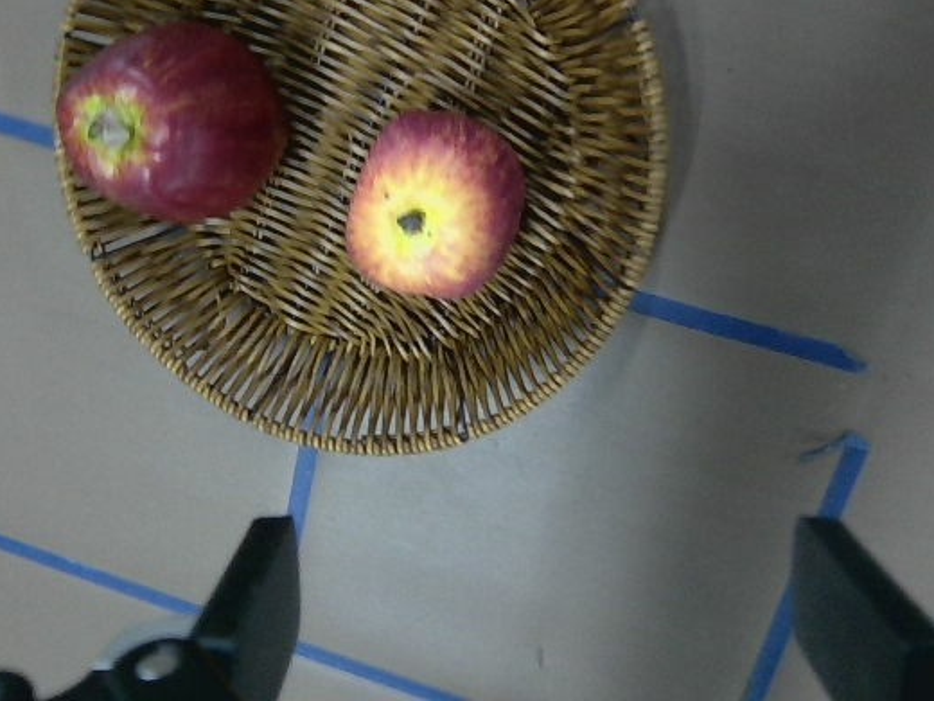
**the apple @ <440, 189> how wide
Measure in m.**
0.060

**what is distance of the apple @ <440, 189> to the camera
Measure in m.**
0.292

